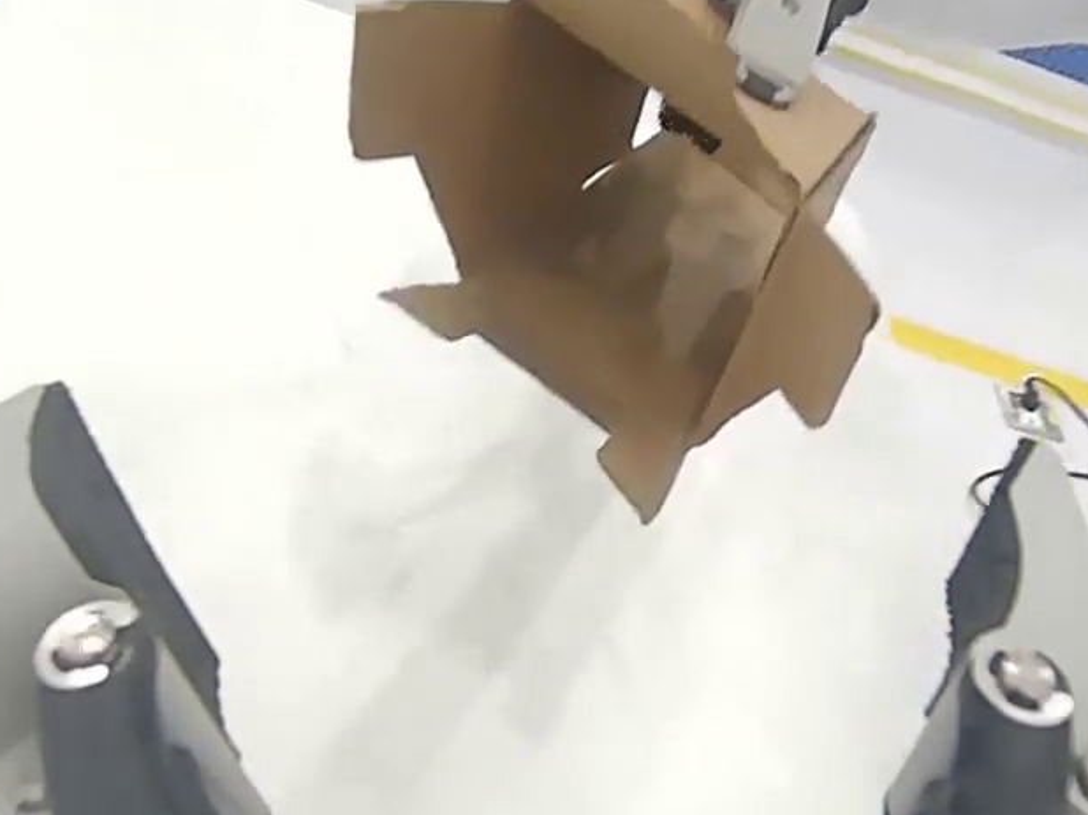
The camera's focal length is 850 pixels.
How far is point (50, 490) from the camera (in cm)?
9.1
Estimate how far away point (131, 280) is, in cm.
37.3
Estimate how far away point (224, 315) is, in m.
0.376
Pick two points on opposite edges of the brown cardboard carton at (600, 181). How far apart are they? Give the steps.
Physical size ≈ 12.3 cm
Opposite edges: (396, 3), (841, 391)
Apparent size = √((841 - 396)² + (391 - 3)²) = 590 px
